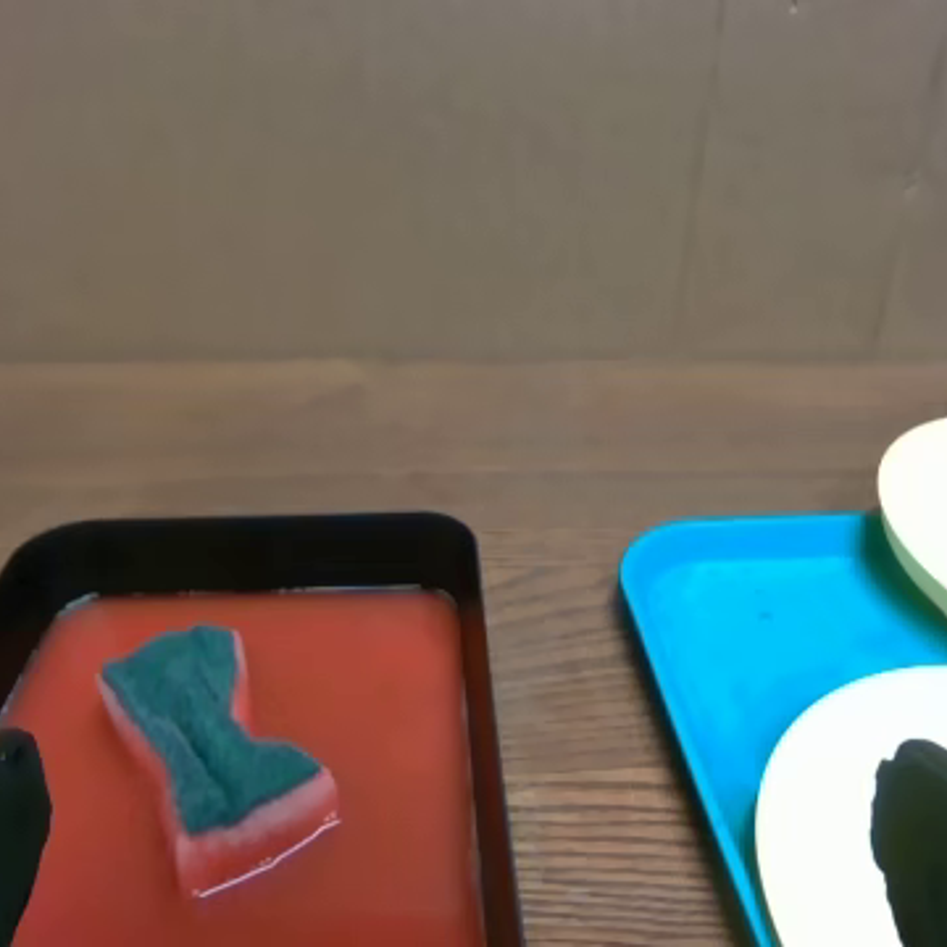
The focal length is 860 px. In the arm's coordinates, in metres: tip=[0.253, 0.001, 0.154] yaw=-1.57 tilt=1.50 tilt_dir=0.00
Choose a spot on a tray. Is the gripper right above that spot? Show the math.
Tray: at (779, 608)
Going straight down, the gripper lands: below the picture
Error right in the picture ≈ 0.141 m
Error up in the picture ≈ 0.226 m
Picture right, in the arm's axes = (cos(yaw), sin(yaw)) = (cos(-1.57), sin(-1.57)) = (0.001, -1.000)
Picture up, in the arm's axes = (-sin(yaw), cos(yaw)) = (1.000, 0.001)
Move = error right × picture right + error up × picture up = 0.141 × (0.001, -1.000) + 0.226 × (1.000, 0.001) = (0.226, -0.141) m
New position = tip + move = (0.253, 0.001) + (0.226, -0.141) = (0.479, -0.140) m
Distance to move = √(0.226² + (-0.141)²) = 0.266 m
Lined up (within 0.02 m)? 0.266 ≥ 0.02, so no
